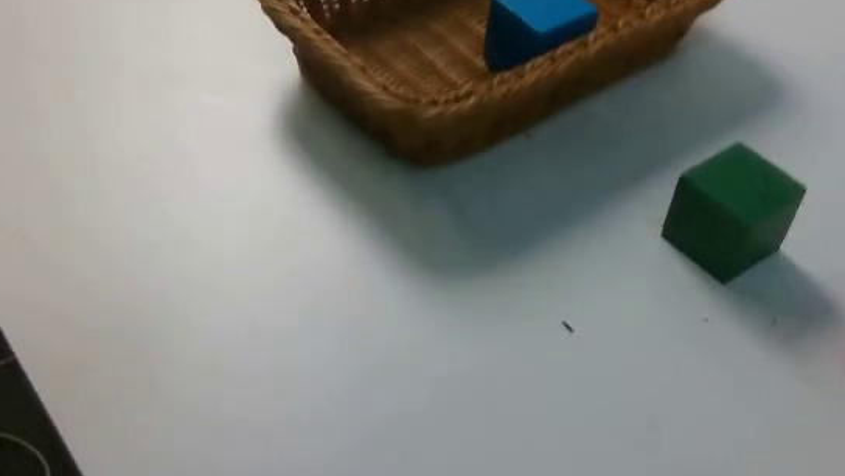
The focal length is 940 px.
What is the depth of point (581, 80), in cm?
60.7
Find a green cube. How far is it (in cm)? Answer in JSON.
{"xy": [732, 209], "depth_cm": 50.5}
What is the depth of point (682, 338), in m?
0.512
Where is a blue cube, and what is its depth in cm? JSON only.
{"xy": [539, 17], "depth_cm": 58.7}
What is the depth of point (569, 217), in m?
0.568
